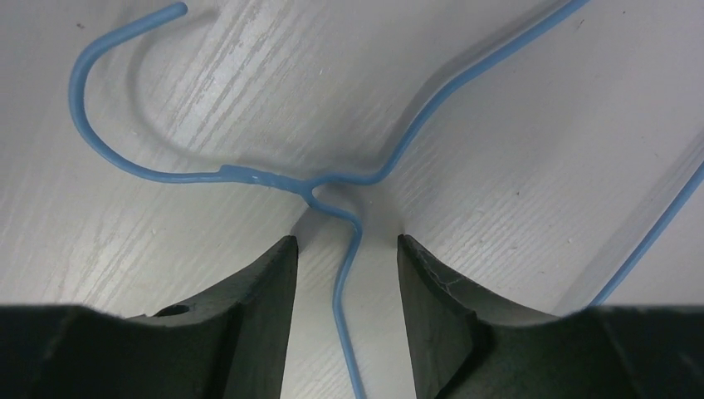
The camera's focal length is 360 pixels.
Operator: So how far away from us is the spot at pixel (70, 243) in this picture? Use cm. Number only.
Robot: 15.1
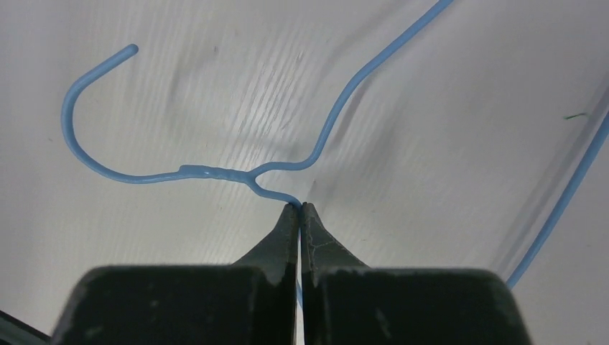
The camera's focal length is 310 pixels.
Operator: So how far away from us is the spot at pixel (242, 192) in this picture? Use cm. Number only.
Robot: 17.6
